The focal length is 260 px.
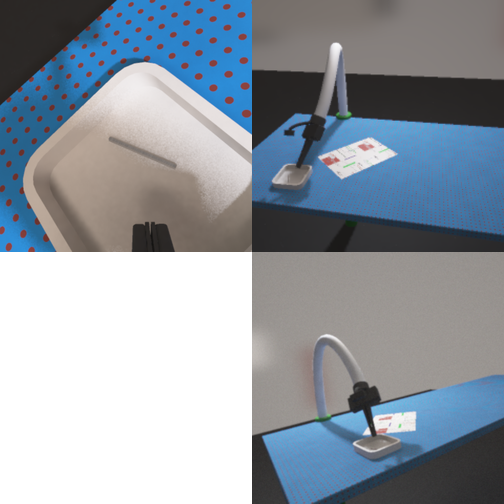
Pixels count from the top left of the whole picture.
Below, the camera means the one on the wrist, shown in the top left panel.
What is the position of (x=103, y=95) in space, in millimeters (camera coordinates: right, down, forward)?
(-16, -21, 176)

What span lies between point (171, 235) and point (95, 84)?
12.5 cm

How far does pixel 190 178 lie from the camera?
0.157 meters

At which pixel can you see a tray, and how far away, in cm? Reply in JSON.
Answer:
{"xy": [132, 187], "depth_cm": 16.6}

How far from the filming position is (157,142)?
0.172 meters

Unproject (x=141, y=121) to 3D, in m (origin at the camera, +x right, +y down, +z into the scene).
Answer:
(0.011, -0.003, 0.181)

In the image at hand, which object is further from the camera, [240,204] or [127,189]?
[127,189]

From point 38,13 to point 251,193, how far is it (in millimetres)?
1788

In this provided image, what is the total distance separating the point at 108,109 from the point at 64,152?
0.146ft

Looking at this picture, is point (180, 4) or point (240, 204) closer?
point (240, 204)

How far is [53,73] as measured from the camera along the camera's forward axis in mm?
229

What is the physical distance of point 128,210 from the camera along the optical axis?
0.530 ft

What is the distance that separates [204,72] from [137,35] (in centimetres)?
6.7

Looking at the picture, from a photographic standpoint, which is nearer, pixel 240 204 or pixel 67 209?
pixel 240 204

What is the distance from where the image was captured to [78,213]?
0.563 feet

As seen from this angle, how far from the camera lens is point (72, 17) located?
1.528 m

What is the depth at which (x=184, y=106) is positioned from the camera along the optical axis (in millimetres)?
167

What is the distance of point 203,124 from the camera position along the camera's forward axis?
165 millimetres
